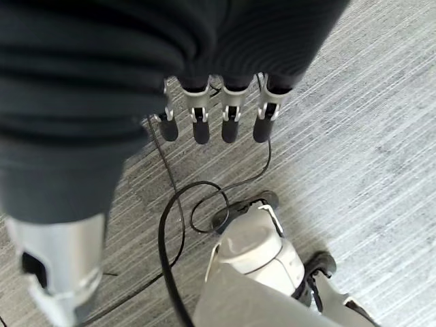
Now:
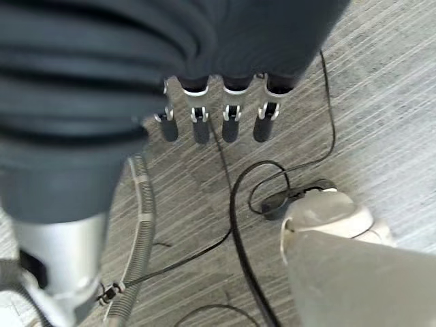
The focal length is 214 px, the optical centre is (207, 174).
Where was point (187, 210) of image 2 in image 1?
[134, 233]
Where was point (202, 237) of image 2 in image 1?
[153, 260]
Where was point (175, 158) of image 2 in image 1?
hidden
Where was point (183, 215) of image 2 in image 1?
[130, 239]
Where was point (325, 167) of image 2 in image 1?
[267, 179]
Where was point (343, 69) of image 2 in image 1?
hidden
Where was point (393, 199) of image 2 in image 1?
[326, 205]
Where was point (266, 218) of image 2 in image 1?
[218, 232]
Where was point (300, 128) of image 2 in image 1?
[242, 143]
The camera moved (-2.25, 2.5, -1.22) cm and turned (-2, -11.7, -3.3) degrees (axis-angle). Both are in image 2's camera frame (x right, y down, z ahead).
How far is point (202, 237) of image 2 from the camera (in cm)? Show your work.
In image 1: (153, 260)
Lens distortion: small
Without the rotation = (153, 260) rotated by (2, 11.7, 3.3) degrees = (194, 247)
Disparity in y = 247 - 237 = 10 px
Pixels from centre = 247 - 174 = 73 px
Depth = (focal length * move down - pixels from centre * move ahead) / disparity = (214 * 2.5 - 73 * (-1.22)) / 10 = (535 - (-89.06)) / 10 = 624.06 / 10 = 62.4 cm
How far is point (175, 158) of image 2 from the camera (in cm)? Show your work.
In image 1: hidden, so can't triangulate
Depth: about 61.8 cm
